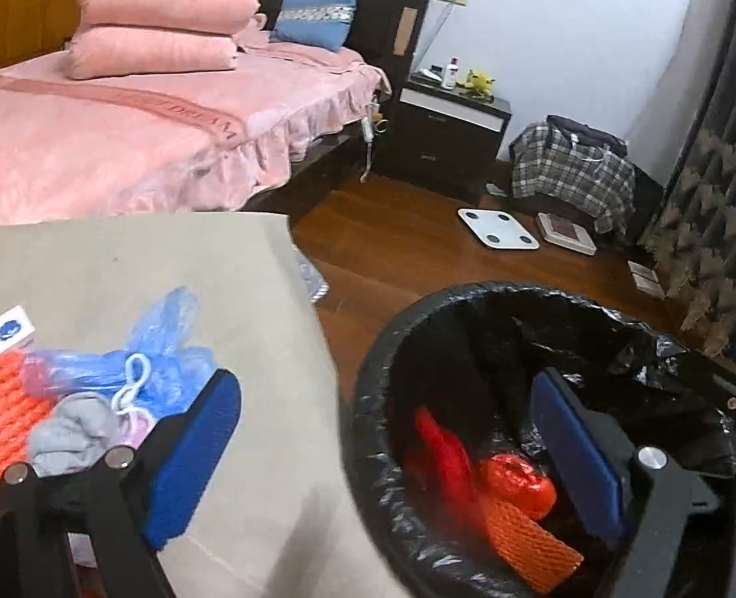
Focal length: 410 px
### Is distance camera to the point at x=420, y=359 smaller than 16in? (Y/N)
Y.

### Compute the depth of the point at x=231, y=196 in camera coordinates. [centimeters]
About 85.8cm from the camera.

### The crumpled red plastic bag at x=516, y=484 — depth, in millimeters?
Roughly 354mm from the viewpoint.

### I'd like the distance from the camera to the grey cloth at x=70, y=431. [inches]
Around 5.5in.

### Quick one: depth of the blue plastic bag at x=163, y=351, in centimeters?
22.0cm or so.

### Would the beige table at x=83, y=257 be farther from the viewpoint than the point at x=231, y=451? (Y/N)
Y.

